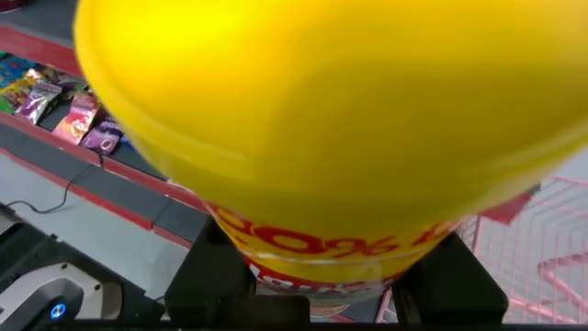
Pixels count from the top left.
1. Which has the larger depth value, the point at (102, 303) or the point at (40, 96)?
point at (40, 96)
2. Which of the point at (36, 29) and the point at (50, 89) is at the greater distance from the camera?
point at (50, 89)
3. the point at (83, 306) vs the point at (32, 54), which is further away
point at (32, 54)
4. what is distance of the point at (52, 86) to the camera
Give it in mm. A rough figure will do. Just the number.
1010
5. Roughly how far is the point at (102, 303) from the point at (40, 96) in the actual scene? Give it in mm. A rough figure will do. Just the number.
909
